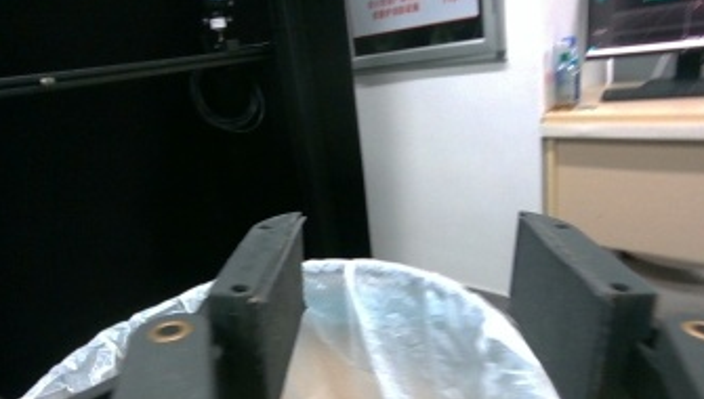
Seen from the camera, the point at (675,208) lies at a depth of 1.21 m.
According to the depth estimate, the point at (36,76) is 1.06 m from the camera.
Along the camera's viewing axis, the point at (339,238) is 1.71 m out.
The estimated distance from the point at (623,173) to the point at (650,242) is 0.22 m.
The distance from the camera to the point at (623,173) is 1.27 m.
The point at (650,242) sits 1.28 m from the camera.
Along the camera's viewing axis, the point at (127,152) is 1.26 m out.
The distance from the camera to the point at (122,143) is 1.26 m.
